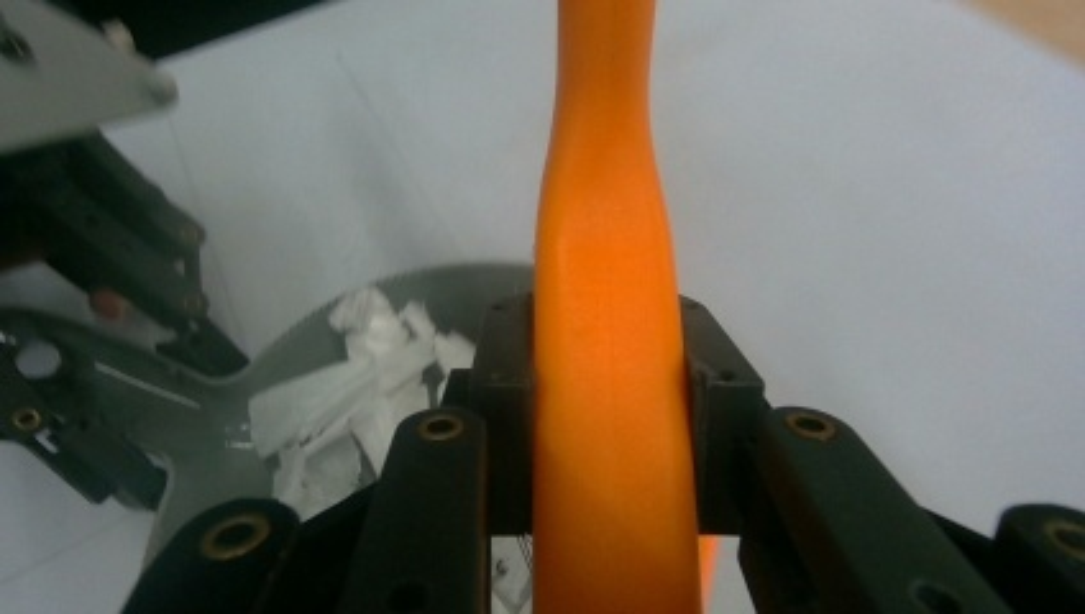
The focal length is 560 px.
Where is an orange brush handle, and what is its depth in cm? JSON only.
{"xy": [615, 512], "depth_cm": 7.4}
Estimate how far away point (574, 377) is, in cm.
8.3
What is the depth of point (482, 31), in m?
0.297
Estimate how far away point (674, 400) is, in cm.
8.1
